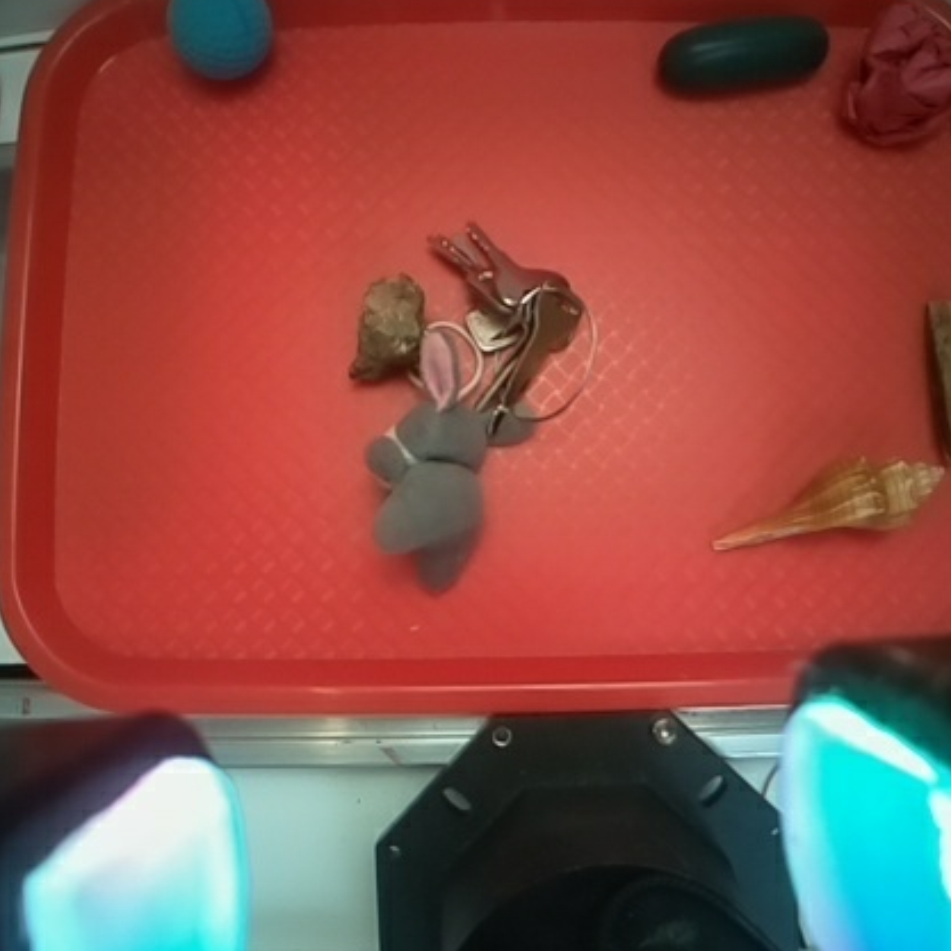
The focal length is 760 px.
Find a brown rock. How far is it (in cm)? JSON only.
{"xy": [386, 327], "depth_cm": 26.7}
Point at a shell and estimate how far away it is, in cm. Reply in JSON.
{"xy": [842, 502], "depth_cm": 27.7}
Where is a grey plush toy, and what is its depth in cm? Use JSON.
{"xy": [436, 477], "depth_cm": 26.1}
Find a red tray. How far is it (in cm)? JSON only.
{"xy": [169, 391], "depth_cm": 29.4}
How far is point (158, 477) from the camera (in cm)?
29.1
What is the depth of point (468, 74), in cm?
30.7
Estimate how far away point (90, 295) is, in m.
0.297
